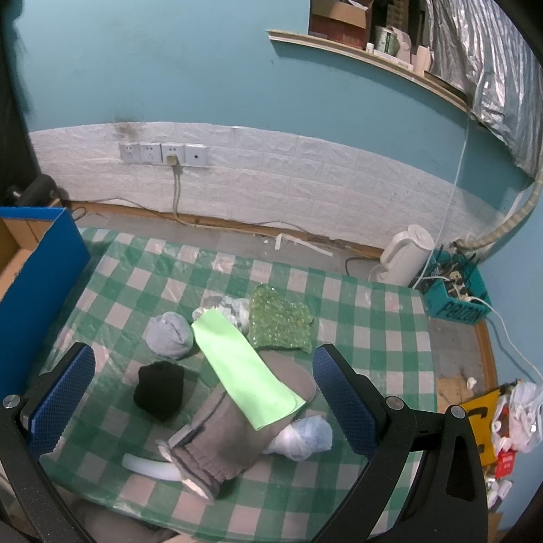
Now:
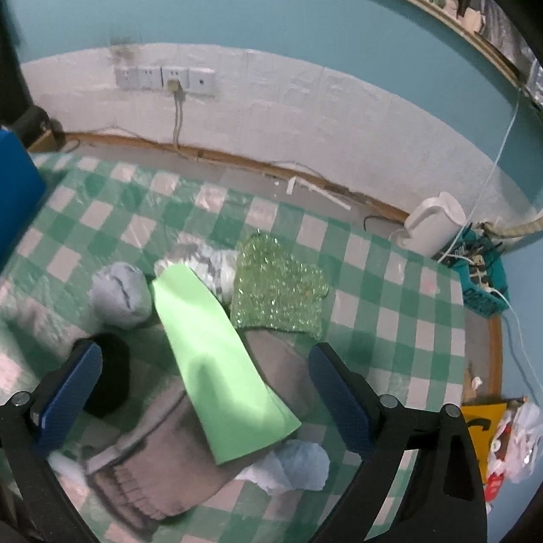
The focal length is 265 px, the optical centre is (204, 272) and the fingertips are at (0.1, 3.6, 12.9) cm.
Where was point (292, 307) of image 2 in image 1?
[289, 331]
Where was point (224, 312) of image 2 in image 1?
[245, 338]
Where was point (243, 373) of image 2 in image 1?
[263, 376]
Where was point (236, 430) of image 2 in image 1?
[264, 409]
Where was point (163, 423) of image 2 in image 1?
[213, 413]
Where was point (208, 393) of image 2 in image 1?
[241, 389]
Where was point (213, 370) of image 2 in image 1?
[243, 376]
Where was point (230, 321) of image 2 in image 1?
[249, 344]
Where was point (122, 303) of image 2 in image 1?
[176, 338]
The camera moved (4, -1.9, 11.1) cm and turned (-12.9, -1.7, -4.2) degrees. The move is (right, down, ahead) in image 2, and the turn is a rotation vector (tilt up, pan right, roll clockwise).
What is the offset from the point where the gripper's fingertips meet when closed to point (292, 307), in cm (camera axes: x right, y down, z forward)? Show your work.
Same point in image 1: (289, 331)
Lens distortion: too large to triangulate
Estimated depth ≈ 22.7 cm
Right of the camera ≈ 8.0 cm
Down from the camera ≈ 3.2 cm
From the fingertips = (right, down, depth) - fingertips = (8.0, 3.2, 22.7) - (0.1, 3.6, 12.9) = (7.9, -0.4, 9.8) cm
Between the fingers? no
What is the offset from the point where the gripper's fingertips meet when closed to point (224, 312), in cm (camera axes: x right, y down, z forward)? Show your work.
Same point in image 1: (245, 338)
Lens distortion: too large to triangulate
Estimated depth ≈ 21.2 cm
Right of the camera = (x - centre x) · depth / focal length = (224 - 204) · 21.2 / 265 = 1.6 cm
Down from the camera = (y - centre y) · depth / focal length = (312 - 272) · 21.2 / 265 = 3.2 cm
From the fingertips = (right, down, depth) - fingertips = (1.6, 3.2, 21.2) - (0.1, 3.6, 12.9) = (1.5, -0.4, 8.3) cm
Between the fingers? no
